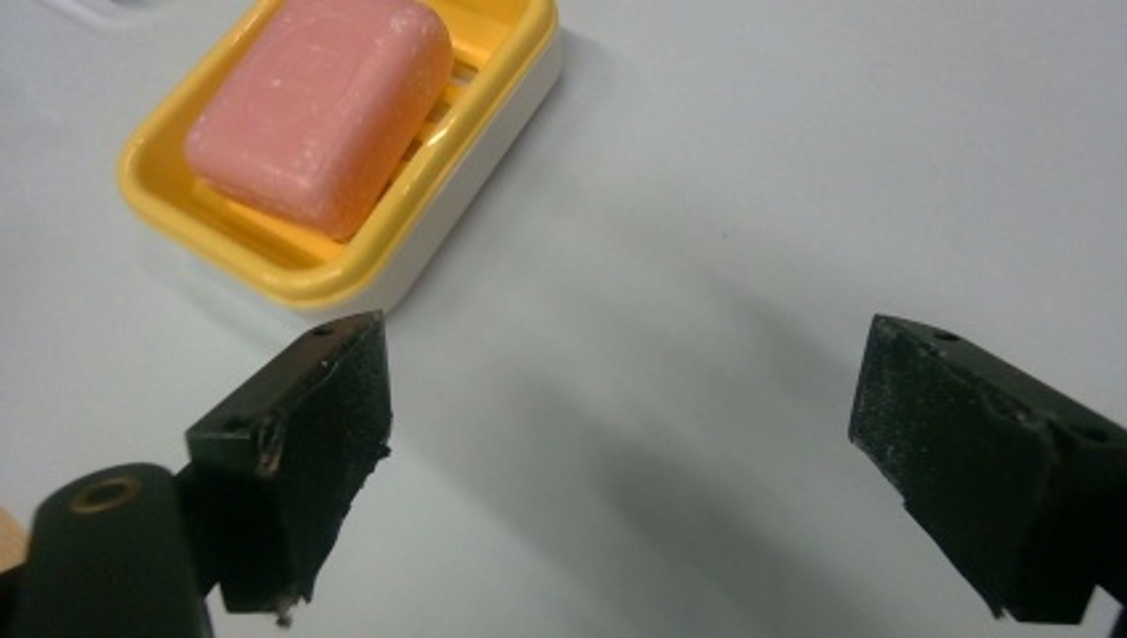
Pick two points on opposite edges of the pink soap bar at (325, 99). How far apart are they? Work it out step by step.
Physical size: about 5.5 cm
Opposite edges: (248, 54), (405, 147)
Size in pixels = sqrt((405 - 248)^2 + (147 - 54)^2) = 182 px
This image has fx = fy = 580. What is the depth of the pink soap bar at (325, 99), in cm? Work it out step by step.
Depth = focal length * physical size / size in pixels = 580 * 5.5 / 182 = 17.5 cm
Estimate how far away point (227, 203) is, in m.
0.19
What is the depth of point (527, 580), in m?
0.15
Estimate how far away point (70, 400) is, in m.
0.19
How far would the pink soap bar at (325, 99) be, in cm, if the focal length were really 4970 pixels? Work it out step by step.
Depth = focal length * physical size / size in pixels = 4970 * 5.5 / 182 = 150.2 cm
